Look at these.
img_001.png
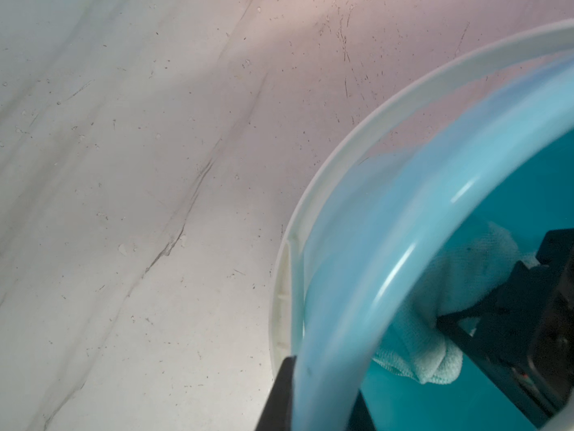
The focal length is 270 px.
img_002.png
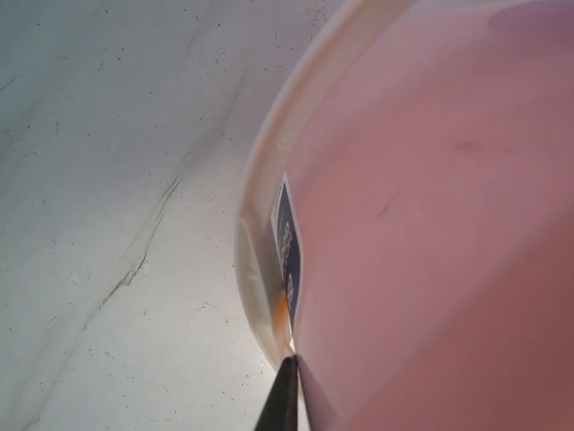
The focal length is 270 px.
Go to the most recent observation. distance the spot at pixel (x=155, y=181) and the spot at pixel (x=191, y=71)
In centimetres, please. A straight line from the spot at pixel (x=155, y=181) to the spot at pixel (x=191, y=71) would be 9 centimetres long.
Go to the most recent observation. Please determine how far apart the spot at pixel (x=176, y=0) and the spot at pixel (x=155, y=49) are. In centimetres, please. The 3D distance between the spot at pixel (x=176, y=0) and the spot at pixel (x=155, y=49) comes to 4 centimetres.
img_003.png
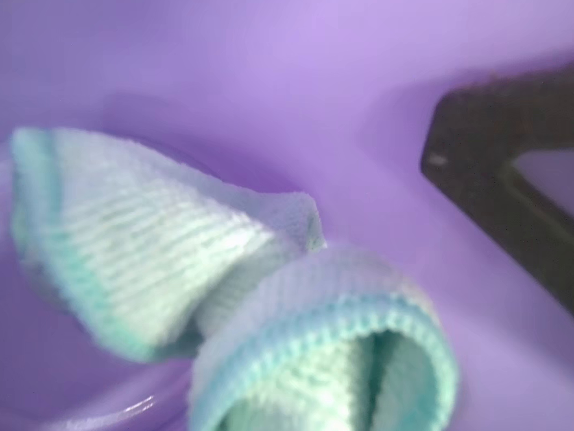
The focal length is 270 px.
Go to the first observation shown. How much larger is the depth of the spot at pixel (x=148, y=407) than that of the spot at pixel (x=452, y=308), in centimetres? Subtracting the depth of the spot at pixel (x=452, y=308) from that of the spot at pixel (x=148, y=407) gives 10 centimetres.
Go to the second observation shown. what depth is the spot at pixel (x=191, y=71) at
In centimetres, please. The depth of the spot at pixel (x=191, y=71) is 24 centimetres.
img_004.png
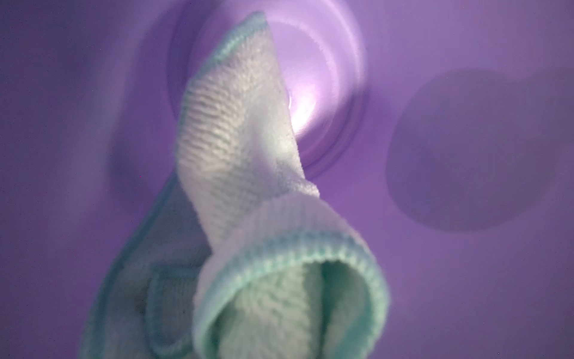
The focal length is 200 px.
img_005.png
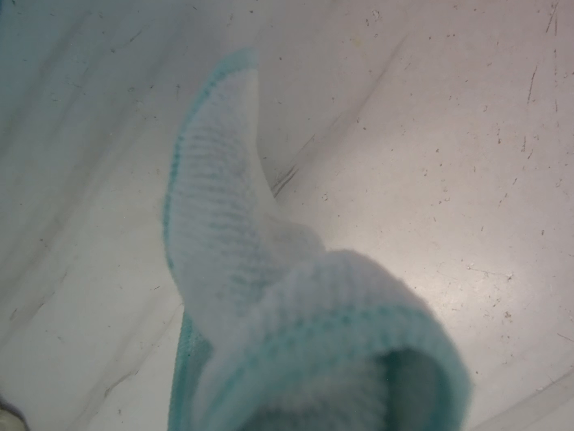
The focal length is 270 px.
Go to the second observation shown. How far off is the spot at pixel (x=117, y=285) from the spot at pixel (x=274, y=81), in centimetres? As the crow flies, the spot at pixel (x=274, y=81) to the spot at pixel (x=117, y=285) is 21 centimetres.
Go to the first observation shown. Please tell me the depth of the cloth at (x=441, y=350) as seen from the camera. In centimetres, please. The distance between the lens and the cloth at (x=441, y=350) is 18 centimetres.
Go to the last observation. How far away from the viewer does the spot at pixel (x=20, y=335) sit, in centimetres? Looking through the camera, the spot at pixel (x=20, y=335) is about 28 centimetres away.
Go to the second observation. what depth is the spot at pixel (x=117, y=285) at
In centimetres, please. The spot at pixel (x=117, y=285) lies at roughly 25 centimetres from the camera.
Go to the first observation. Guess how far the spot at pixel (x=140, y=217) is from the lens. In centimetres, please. The depth of the spot at pixel (x=140, y=217) is 29 centimetres.
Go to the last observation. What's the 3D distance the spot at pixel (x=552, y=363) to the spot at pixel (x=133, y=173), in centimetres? The distance of the spot at pixel (x=552, y=363) from the spot at pixel (x=133, y=173) is about 34 centimetres.
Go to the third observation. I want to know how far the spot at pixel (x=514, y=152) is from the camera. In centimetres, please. The depth of the spot at pixel (x=514, y=152) is 5 centimetres.
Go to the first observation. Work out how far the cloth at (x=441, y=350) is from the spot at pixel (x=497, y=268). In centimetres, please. distance from the cloth at (x=441, y=350) to the spot at pixel (x=497, y=268) is roughly 6 centimetres
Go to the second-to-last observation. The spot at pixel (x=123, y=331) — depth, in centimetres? The camera is separated from the spot at pixel (x=123, y=331) by 6 centimetres.
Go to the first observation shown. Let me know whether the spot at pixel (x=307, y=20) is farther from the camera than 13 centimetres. yep
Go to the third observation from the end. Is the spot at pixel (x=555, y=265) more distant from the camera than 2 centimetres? yep
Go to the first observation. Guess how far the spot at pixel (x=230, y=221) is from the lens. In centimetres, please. In camera coordinates, the spot at pixel (x=230, y=221) has a depth of 28 centimetres.
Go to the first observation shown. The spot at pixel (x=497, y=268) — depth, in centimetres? The spot at pixel (x=497, y=268) has a depth from the camera of 17 centimetres.
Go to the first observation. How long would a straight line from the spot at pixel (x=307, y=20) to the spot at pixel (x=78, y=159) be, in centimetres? A string stretched from the spot at pixel (x=307, y=20) to the spot at pixel (x=78, y=159) would measure 27 centimetres.
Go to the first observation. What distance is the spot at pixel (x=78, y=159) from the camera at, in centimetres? Seen from the camera, the spot at pixel (x=78, y=159) lies at a depth of 29 centimetres.
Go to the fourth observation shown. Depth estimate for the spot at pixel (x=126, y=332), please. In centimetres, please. From the lens, the spot at pixel (x=126, y=332) is about 6 centimetres away.
